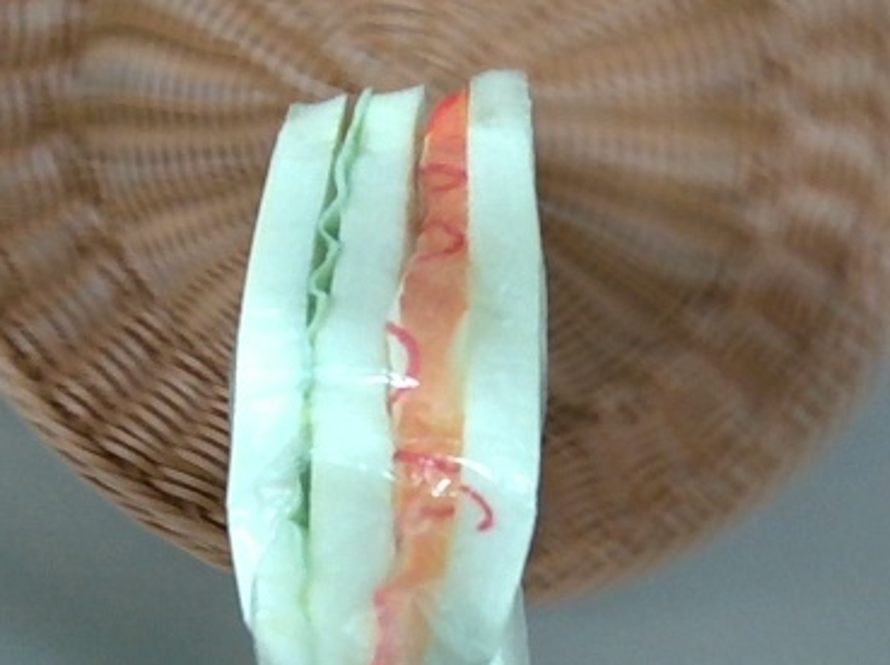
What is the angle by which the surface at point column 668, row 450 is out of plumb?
~33°
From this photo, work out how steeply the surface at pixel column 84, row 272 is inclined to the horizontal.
~49°
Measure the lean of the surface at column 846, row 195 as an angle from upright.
~29°
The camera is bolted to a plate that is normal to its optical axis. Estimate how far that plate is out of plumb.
~70°
